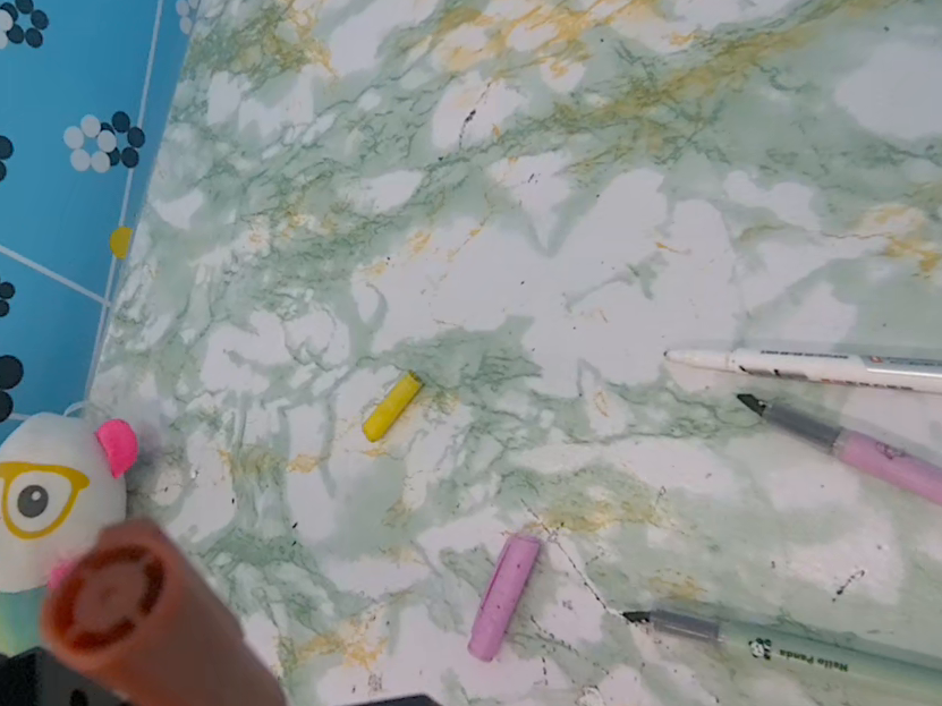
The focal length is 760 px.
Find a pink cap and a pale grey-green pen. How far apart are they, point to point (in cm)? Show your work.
Pink cap: pixel (506, 595), depth: about 34.5 cm
Pale grey-green pen: pixel (829, 663), depth: about 26.9 cm
Difference across the image: about 10.2 cm
Depth difference = 34.5 - 26.9 = 7.6 cm
Straight-line distance = sqrt(difference across the image^2 + depth difference^2) = sqrt(10.2^2 + 7.6^2) = 12.7 cm
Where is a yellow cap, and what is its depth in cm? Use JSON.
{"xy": [392, 402], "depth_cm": 40.8}
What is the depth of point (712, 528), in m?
0.305
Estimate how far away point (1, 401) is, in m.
0.637
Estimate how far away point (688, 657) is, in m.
0.301
